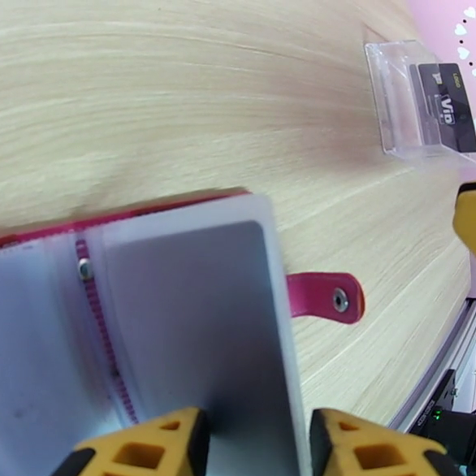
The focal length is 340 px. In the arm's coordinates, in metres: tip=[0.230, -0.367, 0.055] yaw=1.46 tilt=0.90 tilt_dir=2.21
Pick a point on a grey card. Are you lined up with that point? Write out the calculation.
Grey card: at (193, 326)
Going straight down, the gripper lands at: (177, 384)
Error right in the image ≈ -0.019 m, after correcting for the viewing angle (in raw pixels, the point is right of the landing spot)
Error up in the image ≈ 0.029 m
Image right, in the arm's axes = (cos(yaw), sin(yaw)) = (cos(1.46), sin(1.46)) = (0.111, 0.994)
Image up, in the arm's axes = (-sin(yaw), cos(yaw)) = (-0.994, 0.111)
Move = error right × image right + error up × image up = -0.019 × (0.111, 0.994) + 0.029 × (-0.994, 0.111) = (-0.031, -0.016) m
Target = tip + move = (0.230, -0.367) + (-0.031, -0.016) = (0.199, -0.383) m
Distance to move = √((-0.031)² + (-0.016)²) = 0.035 m
Lined up (within 0.02 m)? 0.035 ≥ 0.02, so no
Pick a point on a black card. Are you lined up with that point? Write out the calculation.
Black card: at (449, 101)
Going straight down, the gripper lands at: (177, 384)
Error right in the image ≈ 0.221 m
Error up in the image ≈ 0.198 m
Image right, in the arm's axes = (cos(yaw), sin(yaw)) = (cos(1.46), sin(1.46)) = (0.111, 0.994)
Image up, in the arm's axes = (-sin(yaw), cos(yaw)) = (-0.994, 0.111)
Move = error right × image right + error up × image up = 0.221 × (0.111, 0.994) + 0.198 × (-0.994, 0.111) = (-0.172, 0.242) m
Target = tip + move = (0.230, -0.367) + (-0.172, 0.242) = (0.058, -0.125) m
Distance to move = √((-0.172)² + 0.242²) = 0.297 m
Lined up (within 0.02 m)? 0.297 ≥ 0.02, so no
